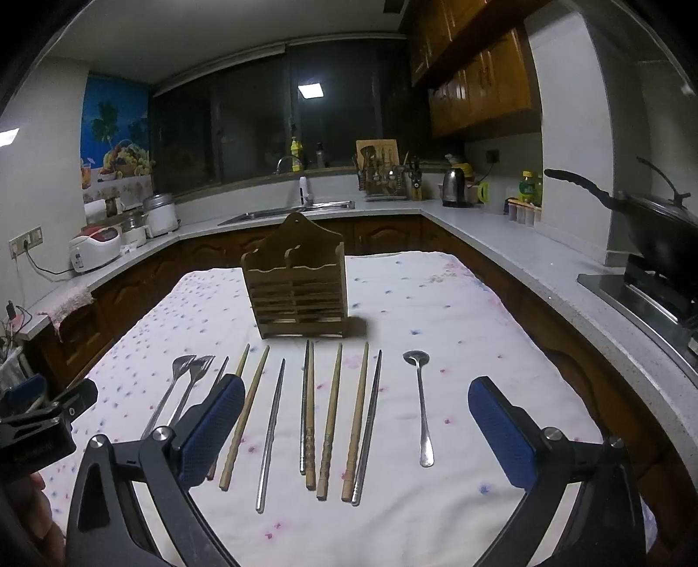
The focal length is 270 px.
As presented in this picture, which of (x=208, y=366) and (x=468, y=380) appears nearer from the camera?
(x=468, y=380)

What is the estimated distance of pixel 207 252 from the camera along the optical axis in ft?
4.574

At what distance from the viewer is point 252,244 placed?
4.559 feet

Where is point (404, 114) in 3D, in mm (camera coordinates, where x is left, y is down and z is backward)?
(-373, -1396, -1672)

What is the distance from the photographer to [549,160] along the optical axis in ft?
2.098

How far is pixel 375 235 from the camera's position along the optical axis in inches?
54.84

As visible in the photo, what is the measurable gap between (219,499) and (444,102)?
1.960m

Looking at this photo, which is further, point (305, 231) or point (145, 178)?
point (145, 178)

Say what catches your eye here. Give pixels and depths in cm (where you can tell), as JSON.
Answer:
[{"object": "forks", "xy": [195, 371], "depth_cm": 33.9}, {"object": "stove", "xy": [617, 289]}]

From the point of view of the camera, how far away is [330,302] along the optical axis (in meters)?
0.391

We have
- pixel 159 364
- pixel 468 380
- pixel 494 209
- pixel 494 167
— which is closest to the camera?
pixel 468 380

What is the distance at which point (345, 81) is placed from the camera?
1.568 m

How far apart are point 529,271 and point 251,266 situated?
1.721ft

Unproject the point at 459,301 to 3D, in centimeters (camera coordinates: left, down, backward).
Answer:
(-19.8, 0.6, -48.3)

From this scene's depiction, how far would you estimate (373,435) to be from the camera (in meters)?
0.247

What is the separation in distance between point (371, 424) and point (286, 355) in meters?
0.172

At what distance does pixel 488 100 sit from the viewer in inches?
32.71

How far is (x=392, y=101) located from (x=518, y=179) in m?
1.139
